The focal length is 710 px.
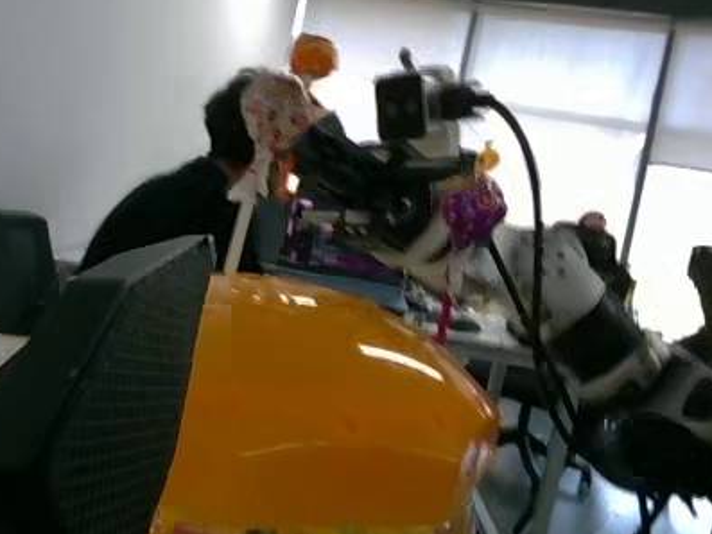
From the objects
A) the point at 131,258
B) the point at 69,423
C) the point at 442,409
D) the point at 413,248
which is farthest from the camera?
the point at 413,248

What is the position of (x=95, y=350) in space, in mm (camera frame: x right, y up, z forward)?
(-24, -8, 67)

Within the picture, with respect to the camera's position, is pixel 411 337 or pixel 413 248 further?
pixel 413 248

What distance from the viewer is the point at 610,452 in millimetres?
430

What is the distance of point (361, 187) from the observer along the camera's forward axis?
391 millimetres

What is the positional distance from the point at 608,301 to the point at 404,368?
0.279 metres

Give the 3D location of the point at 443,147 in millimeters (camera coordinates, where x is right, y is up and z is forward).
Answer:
(50, 68, 400)

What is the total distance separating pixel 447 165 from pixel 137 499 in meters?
0.332

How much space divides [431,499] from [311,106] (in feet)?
0.600

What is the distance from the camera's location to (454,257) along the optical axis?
1.305 ft

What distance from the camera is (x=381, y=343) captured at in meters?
0.202

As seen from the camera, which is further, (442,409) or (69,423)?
(442,409)

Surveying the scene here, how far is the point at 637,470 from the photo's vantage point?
1.365 feet

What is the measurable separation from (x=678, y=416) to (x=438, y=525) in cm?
27.9

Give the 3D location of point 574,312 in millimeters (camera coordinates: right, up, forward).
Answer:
(134, -28, 428)

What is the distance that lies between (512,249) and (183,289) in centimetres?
35.6

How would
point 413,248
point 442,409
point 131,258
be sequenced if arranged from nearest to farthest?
point 131,258 < point 442,409 < point 413,248

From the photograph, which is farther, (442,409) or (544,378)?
(544,378)

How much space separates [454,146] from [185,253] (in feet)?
1.067

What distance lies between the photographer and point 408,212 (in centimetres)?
39.7

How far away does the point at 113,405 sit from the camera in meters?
0.070

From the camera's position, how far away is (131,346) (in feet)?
0.244

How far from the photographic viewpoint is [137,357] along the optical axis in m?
0.076
